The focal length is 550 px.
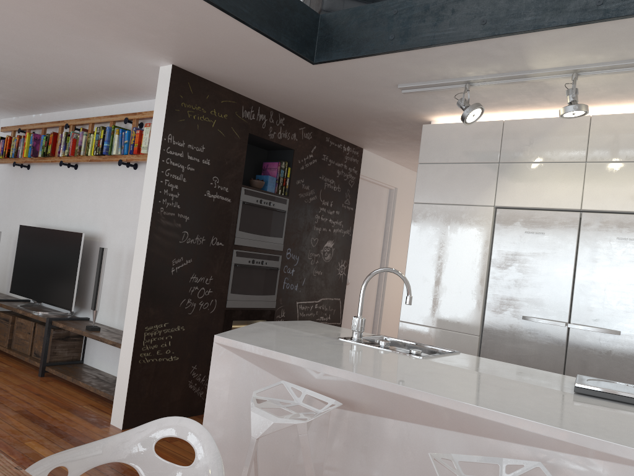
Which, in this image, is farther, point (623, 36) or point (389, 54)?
point (389, 54)

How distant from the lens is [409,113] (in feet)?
13.9

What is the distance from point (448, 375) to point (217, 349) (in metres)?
1.10

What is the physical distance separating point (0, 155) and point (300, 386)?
534 cm

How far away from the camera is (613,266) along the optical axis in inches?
133

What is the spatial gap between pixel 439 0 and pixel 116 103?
10.9 ft

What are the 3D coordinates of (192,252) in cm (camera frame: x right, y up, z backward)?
(-92, -11, -405)

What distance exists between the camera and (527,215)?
3.73m

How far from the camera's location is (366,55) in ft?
10.4

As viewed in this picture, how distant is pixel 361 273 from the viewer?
6062 mm

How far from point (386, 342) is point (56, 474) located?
188 centimetres

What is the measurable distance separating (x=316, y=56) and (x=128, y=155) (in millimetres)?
2098

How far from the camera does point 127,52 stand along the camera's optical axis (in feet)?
12.0

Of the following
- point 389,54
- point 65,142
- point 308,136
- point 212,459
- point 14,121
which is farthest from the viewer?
point 14,121

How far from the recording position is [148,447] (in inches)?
72.3

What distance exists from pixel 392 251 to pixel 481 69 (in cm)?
342

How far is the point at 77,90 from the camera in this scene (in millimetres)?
4836

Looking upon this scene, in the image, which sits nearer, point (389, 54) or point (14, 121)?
point (389, 54)

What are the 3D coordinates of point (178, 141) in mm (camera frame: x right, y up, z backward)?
(-979, 678, -3868)

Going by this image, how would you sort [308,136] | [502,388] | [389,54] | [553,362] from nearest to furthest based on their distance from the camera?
[502,388] < [389,54] < [553,362] < [308,136]

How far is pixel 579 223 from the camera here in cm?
354

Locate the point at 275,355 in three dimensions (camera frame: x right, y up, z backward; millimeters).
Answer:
(-182, -519, -2427)

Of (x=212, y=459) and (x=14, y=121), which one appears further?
(x=14, y=121)
